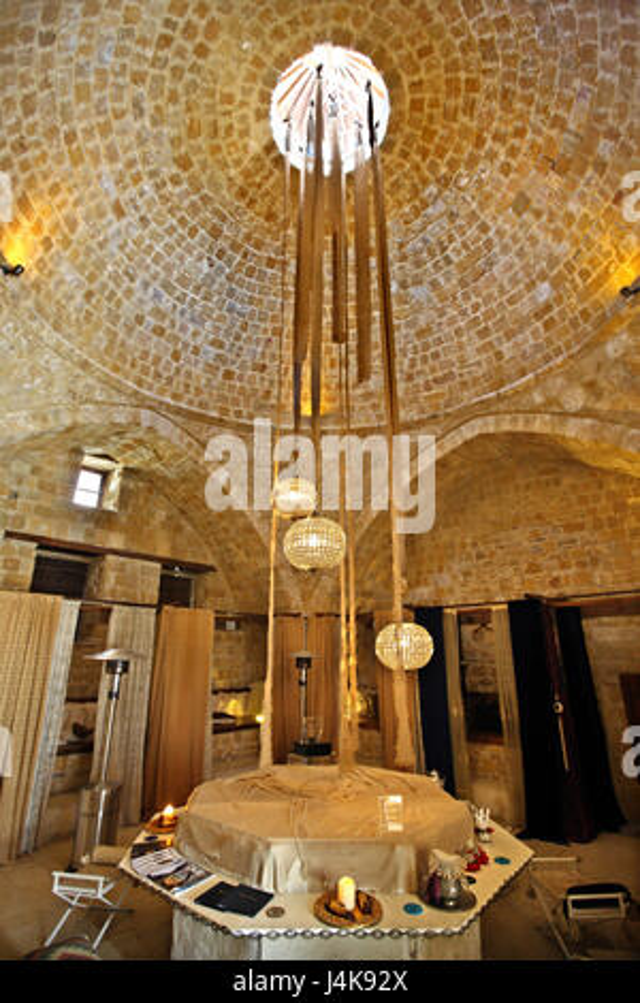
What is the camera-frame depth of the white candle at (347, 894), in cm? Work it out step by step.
Opposite edges: (346, 875), (346, 912)
True span across the view: about 20.6 cm
Apparent span = 912 - 875 = 37 px
Focal length: about 490 px
Depth = focal length * true span / apparent span = 490 * 20.6 / 37 = 272.8 cm
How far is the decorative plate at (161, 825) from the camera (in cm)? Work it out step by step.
Opposite edges: (145, 824), (176, 824)
True span across the view: about 25.7 cm
Apparent span = 176 - 145 = 31 px
Depth = focal length * true span / apparent span = 490 * 25.7 / 31 = 406.2 cm
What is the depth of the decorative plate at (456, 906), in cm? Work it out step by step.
Opposite edges: (423, 902), (476, 899)
True span across the view: about 30.9 cm
Apparent span = sqrt((476 - 423)^2 + (902 - 899)^2) = 53 px
Depth = focal length * true span / apparent span = 490 * 30.9 / 53 = 285.7 cm
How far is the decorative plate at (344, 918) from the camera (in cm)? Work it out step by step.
Opposite edges: (313, 912), (382, 908)
True span across the view: about 39.1 cm
Apparent span = sqrt((382 - 313)^2 + (912 - 908)^2) = 69 px
Depth = focal length * true span / apparent span = 490 * 39.1 / 69 = 277.7 cm
